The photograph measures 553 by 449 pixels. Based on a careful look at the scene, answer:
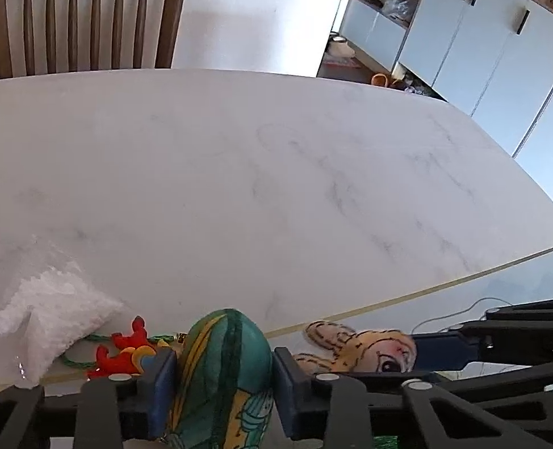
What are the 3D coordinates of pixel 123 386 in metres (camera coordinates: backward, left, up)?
(-0.095, 0.037, -0.040)

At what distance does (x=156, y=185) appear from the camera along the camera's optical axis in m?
0.279

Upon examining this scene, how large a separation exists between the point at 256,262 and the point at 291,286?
0.083 ft

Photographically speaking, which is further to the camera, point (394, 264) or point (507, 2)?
point (507, 2)

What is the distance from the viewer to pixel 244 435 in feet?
0.409

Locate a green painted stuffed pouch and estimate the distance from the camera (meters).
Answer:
(225, 377), 0.121 meters

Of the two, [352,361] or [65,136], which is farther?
[65,136]

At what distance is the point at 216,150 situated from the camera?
1.061 feet

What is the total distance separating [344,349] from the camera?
186 mm

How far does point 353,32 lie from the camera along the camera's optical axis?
274.1 cm

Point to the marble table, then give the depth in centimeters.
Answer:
[200,173], 30.0 centimeters

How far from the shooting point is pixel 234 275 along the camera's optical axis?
0.801ft

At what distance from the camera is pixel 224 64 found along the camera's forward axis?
1.165 m

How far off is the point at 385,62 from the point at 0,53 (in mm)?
2346

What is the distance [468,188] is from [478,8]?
2042mm

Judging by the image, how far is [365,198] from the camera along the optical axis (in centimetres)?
33.3

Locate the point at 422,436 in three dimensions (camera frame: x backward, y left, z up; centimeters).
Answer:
(-7.1, -2.9, -3.9)

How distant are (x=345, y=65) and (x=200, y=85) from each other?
250.2cm
